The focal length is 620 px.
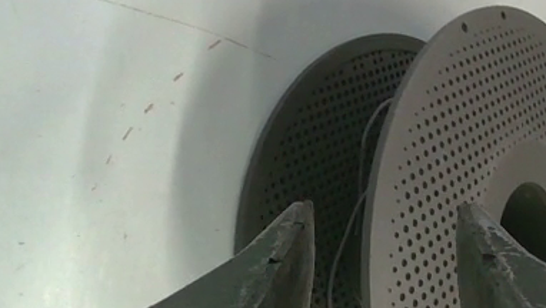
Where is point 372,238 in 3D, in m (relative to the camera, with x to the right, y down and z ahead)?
(0.030, 0.025, 0.181)

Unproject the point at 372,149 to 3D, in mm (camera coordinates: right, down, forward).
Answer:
(44, -2, 269)

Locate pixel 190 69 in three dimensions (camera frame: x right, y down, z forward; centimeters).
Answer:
(-2.7, -2.9, 21.9)

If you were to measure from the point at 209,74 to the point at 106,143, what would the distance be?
45 mm

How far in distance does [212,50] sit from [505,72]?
0.11 meters

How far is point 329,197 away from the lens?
0.830 feet

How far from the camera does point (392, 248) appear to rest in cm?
18.5

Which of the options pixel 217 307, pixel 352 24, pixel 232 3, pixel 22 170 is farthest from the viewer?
pixel 352 24

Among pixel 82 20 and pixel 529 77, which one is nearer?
pixel 82 20

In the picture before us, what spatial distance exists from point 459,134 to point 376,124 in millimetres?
66

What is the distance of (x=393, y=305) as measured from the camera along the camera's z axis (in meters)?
0.18

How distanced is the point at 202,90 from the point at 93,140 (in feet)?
0.14

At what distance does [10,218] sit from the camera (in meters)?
0.18

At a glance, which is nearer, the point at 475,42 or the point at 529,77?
the point at 475,42

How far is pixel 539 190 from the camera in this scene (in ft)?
0.80

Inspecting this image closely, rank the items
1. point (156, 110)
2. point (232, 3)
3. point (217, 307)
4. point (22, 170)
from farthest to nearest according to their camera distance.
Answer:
point (232, 3)
point (156, 110)
point (22, 170)
point (217, 307)

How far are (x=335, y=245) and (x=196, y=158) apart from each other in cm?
7.1

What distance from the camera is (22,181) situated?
0.605 feet

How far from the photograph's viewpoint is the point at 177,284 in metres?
0.21

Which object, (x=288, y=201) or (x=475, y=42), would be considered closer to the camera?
(x=475, y=42)

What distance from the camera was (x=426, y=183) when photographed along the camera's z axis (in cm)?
19.7

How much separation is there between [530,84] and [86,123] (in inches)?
6.61

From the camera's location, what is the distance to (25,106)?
0.612 ft
